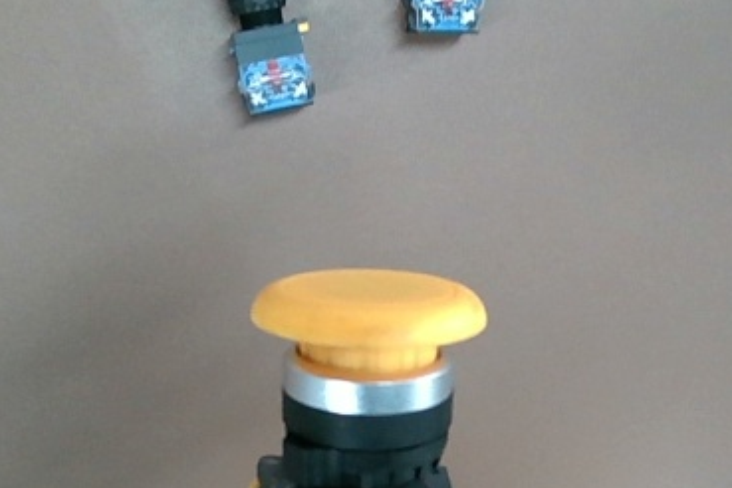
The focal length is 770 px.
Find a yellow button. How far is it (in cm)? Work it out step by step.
Pixel: (362, 322)
Endpoints: (254, 323), (485, 323)
Apparent size = 485 − 254 = 231 px
Physical size ≈ 4.0 cm
Depth = focal length × physical size ÷ apparent size = 770 × 4.0 ÷ 231 = 13.3 cm
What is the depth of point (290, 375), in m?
0.13
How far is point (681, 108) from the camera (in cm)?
44.7
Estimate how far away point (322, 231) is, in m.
0.43
